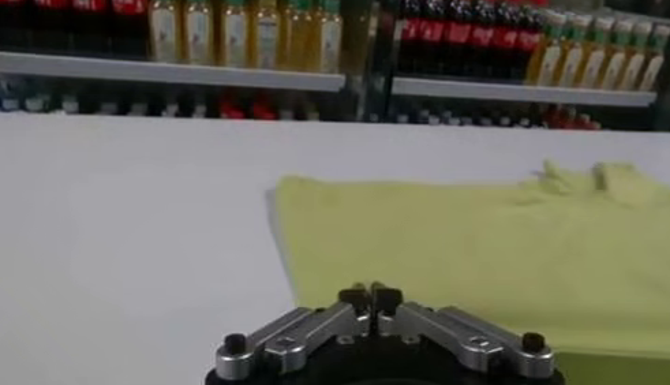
Estimate how far from the lens the spot at (453, 12) is.
43.3 in
Tell me how far into the scene the spot at (553, 32) sits, measured from the camera.
46.8 in
How far off is the spot at (644, 294) from whoever took this picture?
13.4 in
In this picture, how far from the camera is the spot at (348, 163)?
19.0 in
For this image, determine the depth of the spot at (444, 243).
14.5 in
Need depth of the spot at (535, 36) from the camera.
46.2 in
What distance is the spot at (489, 33) from the camera at?
44.9 in
